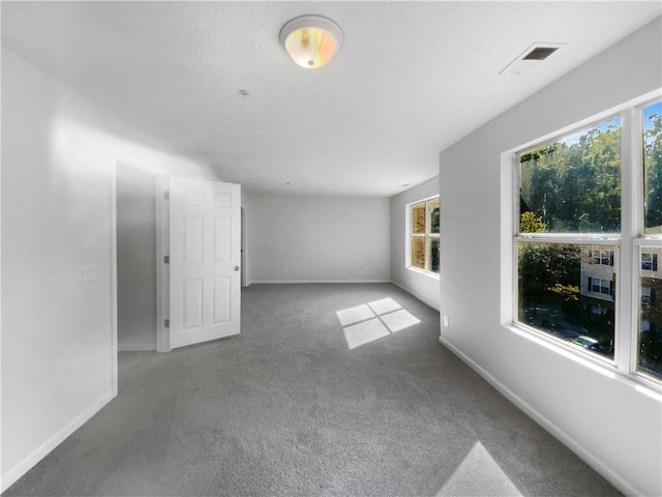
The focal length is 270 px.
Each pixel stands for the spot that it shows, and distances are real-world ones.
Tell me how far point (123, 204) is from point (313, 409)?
9.98ft

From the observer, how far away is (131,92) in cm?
188

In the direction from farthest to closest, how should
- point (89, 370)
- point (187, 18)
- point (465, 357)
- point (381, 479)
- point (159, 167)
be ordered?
point (159, 167) > point (465, 357) > point (89, 370) > point (381, 479) > point (187, 18)

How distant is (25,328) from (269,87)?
6.82ft

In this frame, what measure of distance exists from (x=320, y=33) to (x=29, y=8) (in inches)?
51.2

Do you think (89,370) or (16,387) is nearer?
(16,387)

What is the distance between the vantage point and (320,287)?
23.0ft

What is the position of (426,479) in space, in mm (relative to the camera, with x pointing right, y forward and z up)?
(527, 1491, -1273)

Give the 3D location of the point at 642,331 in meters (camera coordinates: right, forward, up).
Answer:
(1.68, 1.46, -0.45)

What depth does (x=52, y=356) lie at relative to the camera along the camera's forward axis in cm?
173

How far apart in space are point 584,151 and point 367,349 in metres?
2.64

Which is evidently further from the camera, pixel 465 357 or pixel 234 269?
pixel 234 269

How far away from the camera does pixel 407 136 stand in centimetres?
280

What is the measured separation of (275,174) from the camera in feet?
14.9

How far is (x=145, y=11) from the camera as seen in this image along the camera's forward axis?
3.99 ft

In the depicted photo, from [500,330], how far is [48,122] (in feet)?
11.9

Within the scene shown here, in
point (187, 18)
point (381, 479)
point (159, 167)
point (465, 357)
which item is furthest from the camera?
point (159, 167)

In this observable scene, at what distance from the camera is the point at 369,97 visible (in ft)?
6.59

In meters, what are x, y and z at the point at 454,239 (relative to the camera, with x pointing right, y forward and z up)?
(1.38, 3.03, 0.10)

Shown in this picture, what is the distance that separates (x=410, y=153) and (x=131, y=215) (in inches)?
135

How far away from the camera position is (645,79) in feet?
4.39

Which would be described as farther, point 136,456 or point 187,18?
point 136,456

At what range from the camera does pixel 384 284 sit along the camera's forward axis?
7414 millimetres
